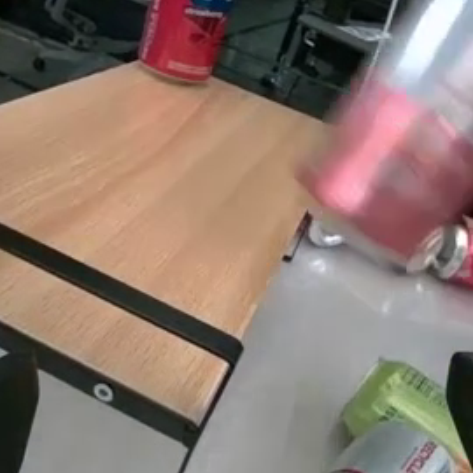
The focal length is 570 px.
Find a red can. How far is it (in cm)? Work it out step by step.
Location: (188, 49)
Edge pixels: (151, 3), (226, 21)
Size in the image = √((226 − 151)² + (21 − 3)²) = 77 px
Real size ≈ 6.3 cm
Depth = focal length × real size / size in the image = 570 × 6.3 / 77 = 46.6 cm
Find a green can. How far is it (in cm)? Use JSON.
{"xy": [398, 393], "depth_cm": 37.6}
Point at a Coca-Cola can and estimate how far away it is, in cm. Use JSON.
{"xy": [445, 109], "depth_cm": 19.6}
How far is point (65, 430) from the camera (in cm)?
34.9
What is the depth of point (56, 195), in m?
0.278
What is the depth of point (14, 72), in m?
3.325
